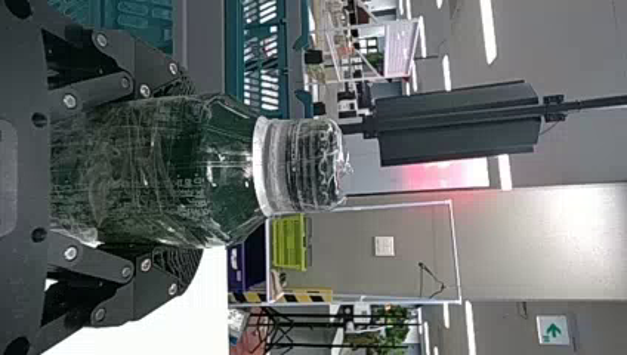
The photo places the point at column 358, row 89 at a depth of 8.6 m.
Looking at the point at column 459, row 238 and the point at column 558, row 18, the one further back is the point at column 558, row 18.
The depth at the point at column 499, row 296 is 2.0 m.
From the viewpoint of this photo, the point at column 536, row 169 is 2.9 m away.
